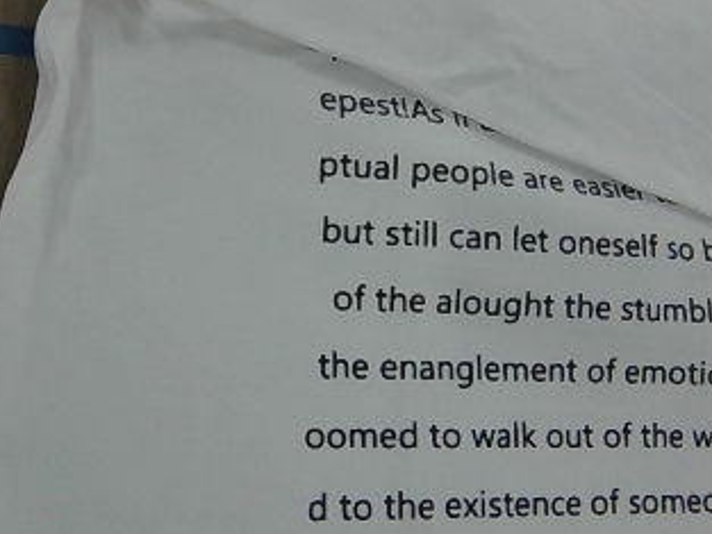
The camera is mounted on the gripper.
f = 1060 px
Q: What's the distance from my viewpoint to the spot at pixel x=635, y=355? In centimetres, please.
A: Looks like 39.8 cm.
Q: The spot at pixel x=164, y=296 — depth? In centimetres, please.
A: Close to 33.4 cm.
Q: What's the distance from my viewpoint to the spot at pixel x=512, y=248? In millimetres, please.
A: Roughly 383 mm from the viewpoint.
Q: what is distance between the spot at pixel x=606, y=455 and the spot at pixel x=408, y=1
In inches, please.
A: Estimated: 6.9 in.
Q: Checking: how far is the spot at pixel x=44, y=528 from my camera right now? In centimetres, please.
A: It's about 31.1 cm away.
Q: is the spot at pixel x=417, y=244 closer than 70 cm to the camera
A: Yes
